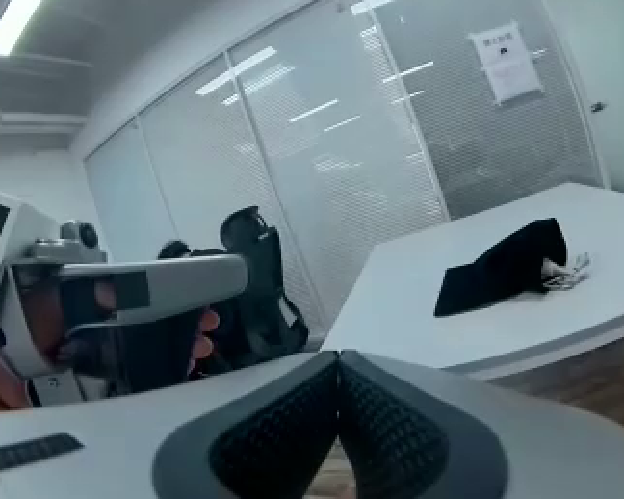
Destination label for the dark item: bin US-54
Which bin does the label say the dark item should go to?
Bin US-54
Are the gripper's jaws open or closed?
Closed, with the tips touching
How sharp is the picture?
It is rather soft and blurry, with little fine detail.
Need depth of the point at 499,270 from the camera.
0.54 m.
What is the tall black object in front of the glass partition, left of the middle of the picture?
It looks like a black office chair with a headrest.
